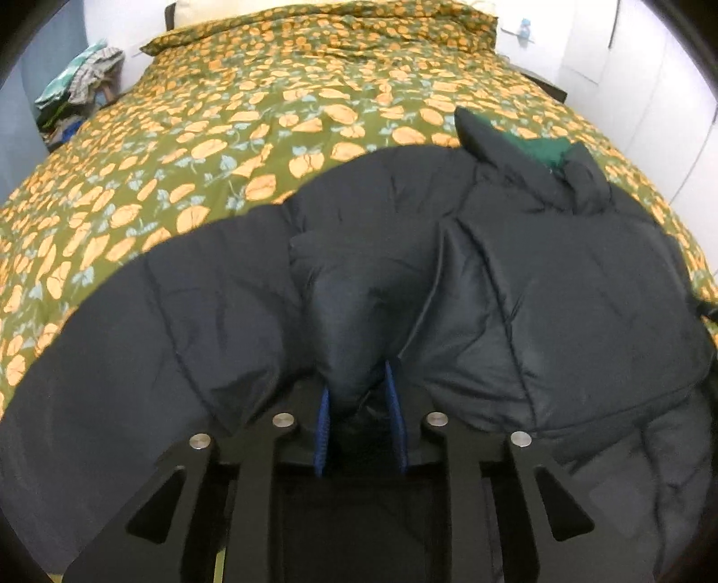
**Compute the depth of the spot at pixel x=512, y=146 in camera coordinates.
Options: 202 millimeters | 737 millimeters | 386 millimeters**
202 millimeters

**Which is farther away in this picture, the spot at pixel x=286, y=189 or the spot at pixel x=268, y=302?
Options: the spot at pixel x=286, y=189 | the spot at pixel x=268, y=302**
the spot at pixel x=286, y=189

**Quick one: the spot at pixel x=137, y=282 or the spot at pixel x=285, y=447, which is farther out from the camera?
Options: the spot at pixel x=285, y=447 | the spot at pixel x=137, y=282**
the spot at pixel x=137, y=282

